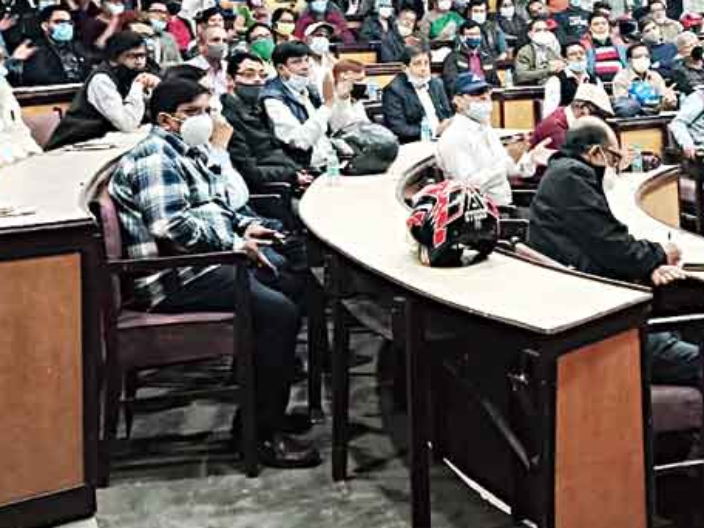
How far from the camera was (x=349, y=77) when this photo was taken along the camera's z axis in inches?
320

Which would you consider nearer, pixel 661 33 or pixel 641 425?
pixel 641 425

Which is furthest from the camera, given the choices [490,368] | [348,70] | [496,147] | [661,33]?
[661,33]

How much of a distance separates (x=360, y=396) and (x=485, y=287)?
7.07 ft

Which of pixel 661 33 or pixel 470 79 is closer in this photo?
pixel 470 79

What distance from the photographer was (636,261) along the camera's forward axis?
166 inches

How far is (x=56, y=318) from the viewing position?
13.4 feet

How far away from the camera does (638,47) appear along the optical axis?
11.0 meters

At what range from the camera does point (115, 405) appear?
188 inches

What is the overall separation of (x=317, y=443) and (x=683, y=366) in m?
1.77

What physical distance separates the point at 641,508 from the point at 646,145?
667 centimetres

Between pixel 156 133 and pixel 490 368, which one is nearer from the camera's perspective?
pixel 490 368

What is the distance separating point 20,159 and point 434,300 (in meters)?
3.10

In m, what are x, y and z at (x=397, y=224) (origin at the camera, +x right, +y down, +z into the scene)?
(0.19, -0.17, 5.03)

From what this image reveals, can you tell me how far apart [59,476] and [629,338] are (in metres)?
2.00

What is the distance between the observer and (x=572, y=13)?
15.0m

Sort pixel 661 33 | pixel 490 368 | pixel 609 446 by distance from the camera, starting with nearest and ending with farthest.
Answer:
1. pixel 609 446
2. pixel 490 368
3. pixel 661 33

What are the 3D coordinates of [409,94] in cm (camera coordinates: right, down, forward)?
(43, -126, 881)

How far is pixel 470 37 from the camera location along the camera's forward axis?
42.3 feet

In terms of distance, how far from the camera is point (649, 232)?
5.17 metres

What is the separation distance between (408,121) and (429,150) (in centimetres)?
122

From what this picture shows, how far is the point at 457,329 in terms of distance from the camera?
3.67m

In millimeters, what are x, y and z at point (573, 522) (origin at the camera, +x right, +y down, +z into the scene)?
(627, 732, 3343)
